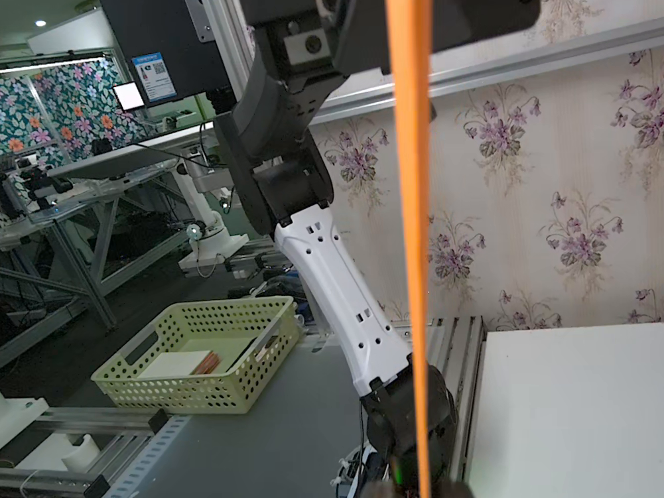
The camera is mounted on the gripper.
Prompt: Is the pale green basket at pixel column 151, row 386 less than 100 centimetres from the camera?
Response: Yes

Prompt: How much distance separates the camera from the surface at column 625, row 3?
Response: 51.2 centimetres

Prompt: Could you estimate how far the surface at column 506, row 252 is from the camera?
Response: 70.9 centimetres

Prompt: How far is the surface at column 536, row 404 from where the picture was taken?
Response: 55.6 centimetres

Prompt: So how far away from us is the surface at column 571, row 308 in this picture?
Response: 70.4 centimetres

Prompt: Depth estimate for the surface at column 639, row 401, please.
Response: 50.0 centimetres

Prompt: Can you tell how far the surface at column 652, row 472 is from the camera?
Response: 42.2 centimetres

